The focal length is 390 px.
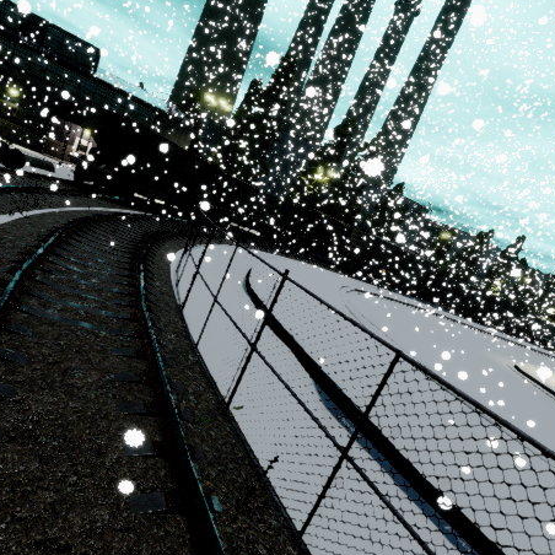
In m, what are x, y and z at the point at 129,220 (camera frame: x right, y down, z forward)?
(-6.82, -2.59, 17.49)

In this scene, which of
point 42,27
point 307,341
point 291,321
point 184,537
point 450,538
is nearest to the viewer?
point 184,537

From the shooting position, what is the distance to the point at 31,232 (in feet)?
30.1

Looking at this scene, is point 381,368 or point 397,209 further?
point 397,209

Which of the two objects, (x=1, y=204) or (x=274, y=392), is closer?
(x=274, y=392)

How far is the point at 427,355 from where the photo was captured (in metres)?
17.5

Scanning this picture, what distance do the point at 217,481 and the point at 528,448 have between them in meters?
8.70

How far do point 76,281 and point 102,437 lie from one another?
15.1ft

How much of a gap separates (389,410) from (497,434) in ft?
11.6

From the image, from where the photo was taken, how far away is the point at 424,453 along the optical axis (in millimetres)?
6586

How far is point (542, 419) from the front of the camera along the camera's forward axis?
1475 cm

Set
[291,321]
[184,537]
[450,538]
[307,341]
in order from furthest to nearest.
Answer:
[291,321]
[307,341]
[450,538]
[184,537]

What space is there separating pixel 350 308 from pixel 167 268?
9.95 meters

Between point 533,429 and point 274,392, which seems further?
point 533,429

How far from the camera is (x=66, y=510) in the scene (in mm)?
2713

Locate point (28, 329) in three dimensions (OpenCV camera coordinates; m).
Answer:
(-3.30, 0.69, 4.85)

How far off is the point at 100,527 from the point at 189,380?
9.54 feet

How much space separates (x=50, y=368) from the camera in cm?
429

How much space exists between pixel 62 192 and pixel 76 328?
43.5 ft

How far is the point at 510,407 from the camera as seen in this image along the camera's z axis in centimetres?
1445

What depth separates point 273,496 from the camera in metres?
4.03

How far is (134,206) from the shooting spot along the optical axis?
23339 mm

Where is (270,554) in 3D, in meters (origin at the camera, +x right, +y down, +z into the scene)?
(-0.07, 2.39, 3.25)
